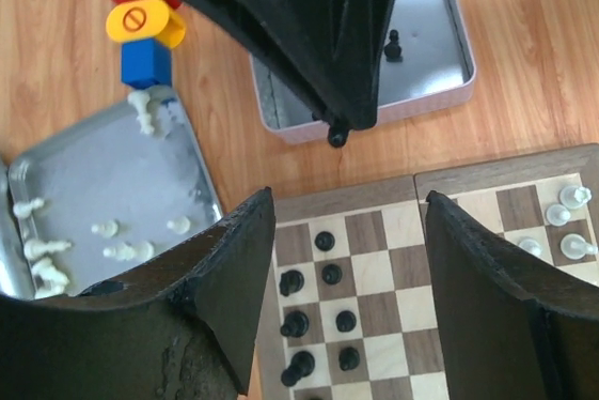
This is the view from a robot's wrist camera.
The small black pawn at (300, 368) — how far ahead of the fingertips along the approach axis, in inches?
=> 0.2 in
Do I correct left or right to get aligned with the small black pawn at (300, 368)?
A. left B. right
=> A. left
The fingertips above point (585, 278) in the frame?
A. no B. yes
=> B. yes
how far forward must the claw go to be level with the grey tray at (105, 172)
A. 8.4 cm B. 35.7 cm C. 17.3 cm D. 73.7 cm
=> C. 17.3 cm
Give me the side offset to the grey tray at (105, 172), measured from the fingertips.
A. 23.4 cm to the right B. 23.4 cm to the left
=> B. 23.4 cm to the left
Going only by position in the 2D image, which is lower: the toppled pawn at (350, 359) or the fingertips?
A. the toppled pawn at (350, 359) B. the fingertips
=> A. the toppled pawn at (350, 359)
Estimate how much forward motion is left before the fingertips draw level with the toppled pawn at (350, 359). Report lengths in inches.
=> 0.4 in
